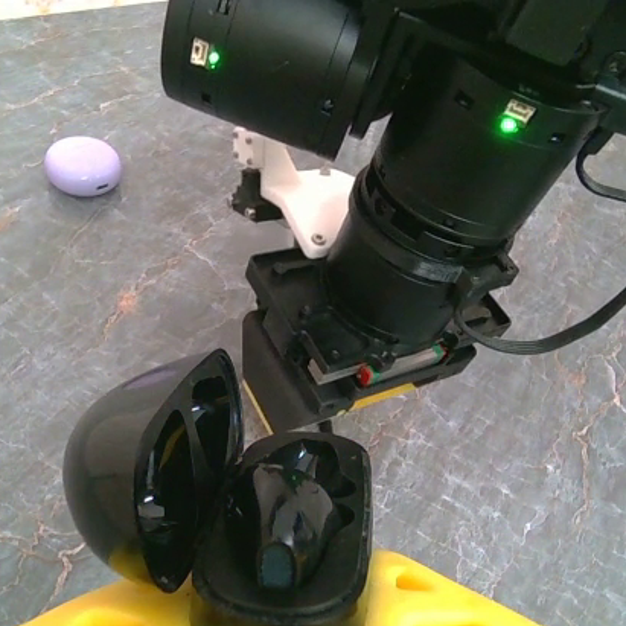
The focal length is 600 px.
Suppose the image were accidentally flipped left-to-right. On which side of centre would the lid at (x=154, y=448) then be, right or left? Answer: right
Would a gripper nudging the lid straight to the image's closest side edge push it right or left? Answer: left
